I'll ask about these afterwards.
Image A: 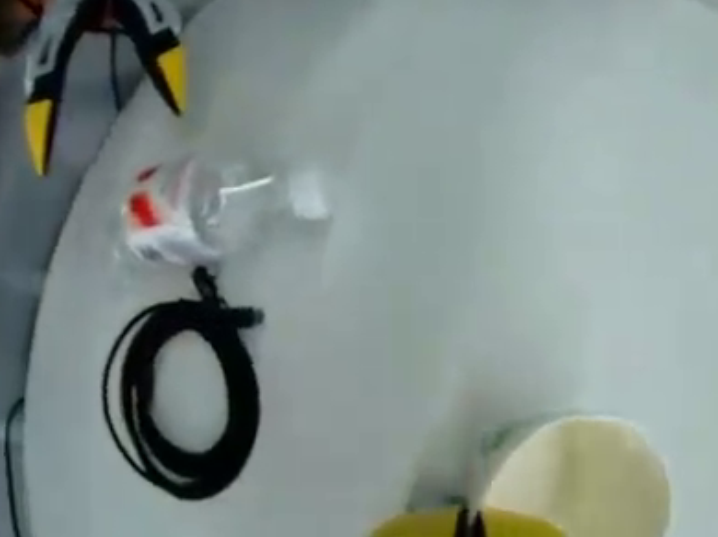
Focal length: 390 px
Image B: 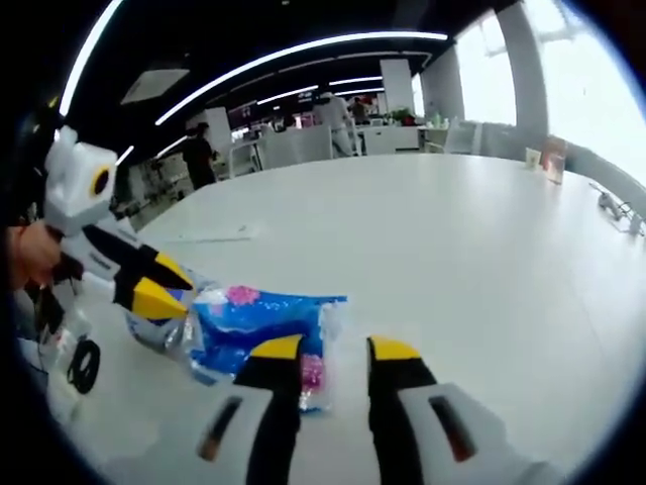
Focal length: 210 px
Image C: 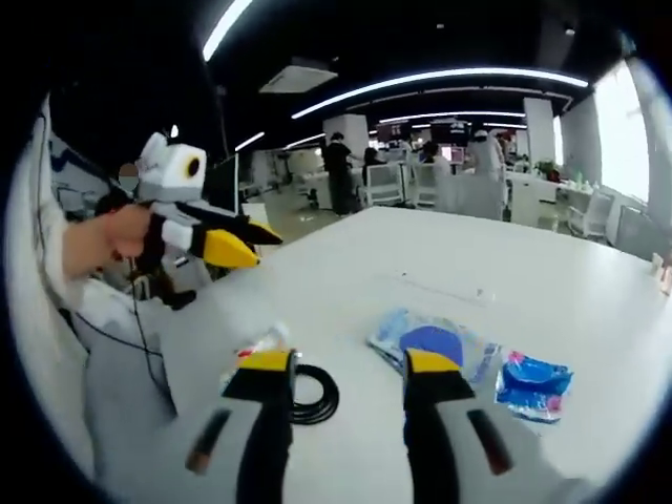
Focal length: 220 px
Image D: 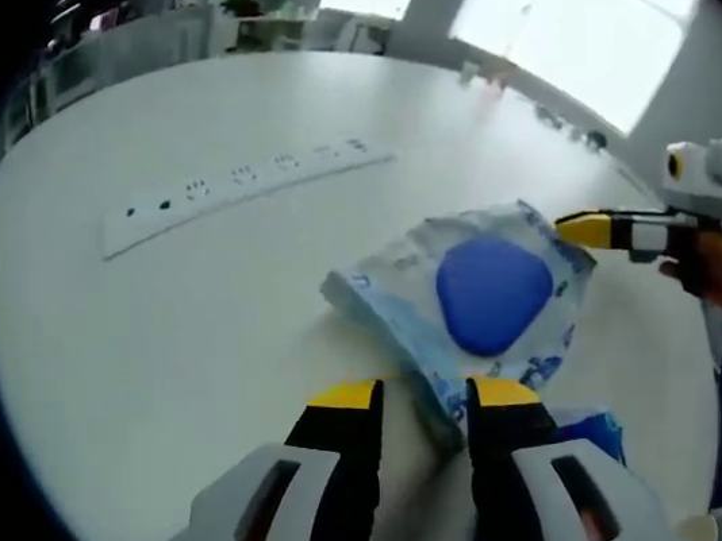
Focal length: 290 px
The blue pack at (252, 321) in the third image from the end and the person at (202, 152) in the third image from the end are 3.732 metres apart.
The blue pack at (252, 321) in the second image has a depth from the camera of 0.156 metres.
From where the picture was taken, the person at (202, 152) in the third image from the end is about 2.785 metres away.
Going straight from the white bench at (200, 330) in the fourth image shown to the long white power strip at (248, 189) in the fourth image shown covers 0.120 metres.
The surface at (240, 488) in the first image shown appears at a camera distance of 0.182 metres.
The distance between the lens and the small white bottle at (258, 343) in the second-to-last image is 0.320 metres.
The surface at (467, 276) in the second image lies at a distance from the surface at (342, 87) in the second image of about 5.796 metres.
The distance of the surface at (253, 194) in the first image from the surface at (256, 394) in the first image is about 0.101 metres.
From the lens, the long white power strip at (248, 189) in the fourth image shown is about 0.208 metres away.
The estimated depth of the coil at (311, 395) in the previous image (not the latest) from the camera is 0.279 metres.
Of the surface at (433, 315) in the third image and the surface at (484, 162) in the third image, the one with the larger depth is the surface at (484, 162) in the third image.
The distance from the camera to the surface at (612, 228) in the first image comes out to 0.184 metres.
